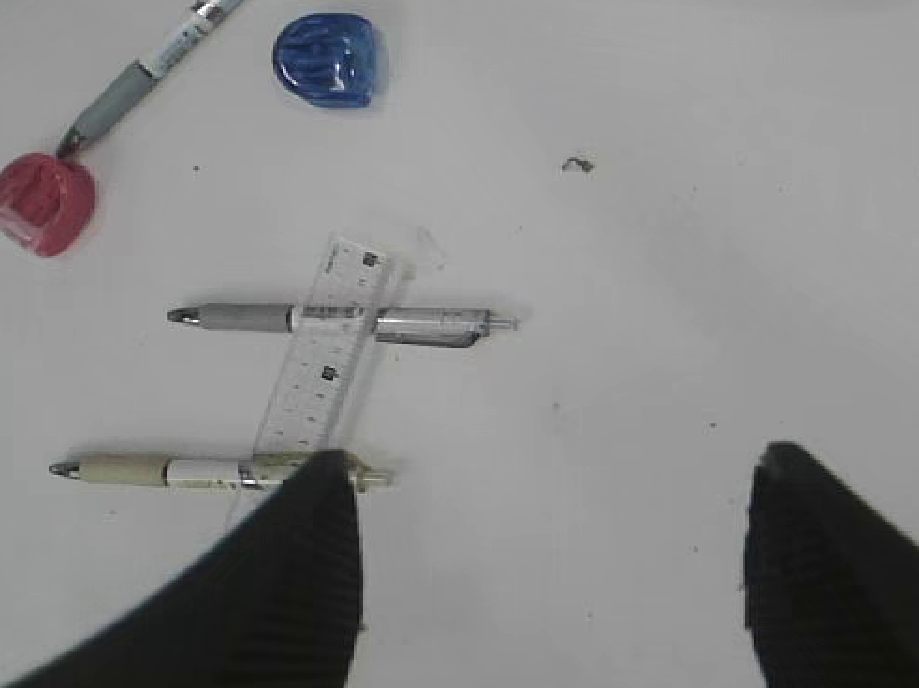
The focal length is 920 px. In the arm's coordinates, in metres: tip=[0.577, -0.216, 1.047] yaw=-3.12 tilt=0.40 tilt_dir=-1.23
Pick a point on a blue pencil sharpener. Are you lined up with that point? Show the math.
Blue pencil sharpener: pixel (324, 55)
Spot straight below the gripper: (618, 311)
Error right in the image ≈ -0.120 m
Error up in the image ≈ 0.107 m
Image right, in the arm's axes = (cos(yaw), sin(yaw)) = (cos(-3.12), sin(-3.12)) = (-1.000, -0.022)
Image up, in the arm's axes = (-sin(yaw), cos(yaw)) = (0.022, -1.000)
Move = error right * image right + error up * image up = -0.120 * (-1.000, -0.022) + 0.107 * (0.022, -1.000) = (0.122, -0.104) m
Target = tip + move = (0.577, -0.216) + (0.122, -0.104) = (0.699, -0.320) m
Distance to move = sqrt(0.122^2 + (-0.104)^2) = 0.160 m
Lined up (within 0.02 m)? 0.160 >= 0.02, so no
